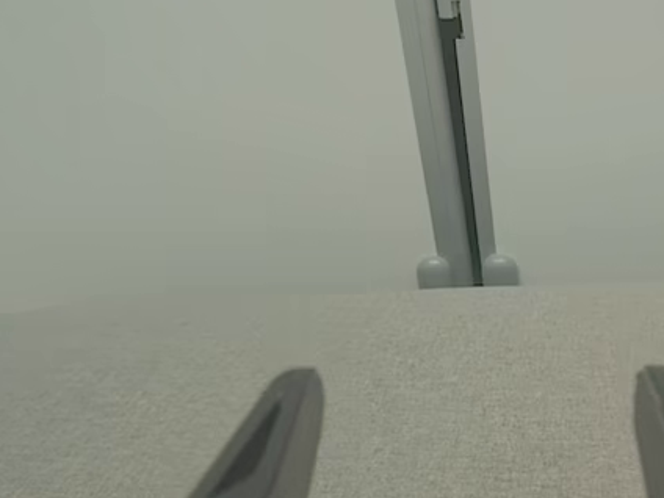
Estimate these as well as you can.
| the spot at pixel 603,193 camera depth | 76.4 cm |
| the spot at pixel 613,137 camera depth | 73.8 cm |
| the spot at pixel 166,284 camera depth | 97.2 cm |
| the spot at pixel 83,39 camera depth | 86.5 cm |
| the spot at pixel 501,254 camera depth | 83.0 cm |
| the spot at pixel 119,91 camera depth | 87.9 cm |
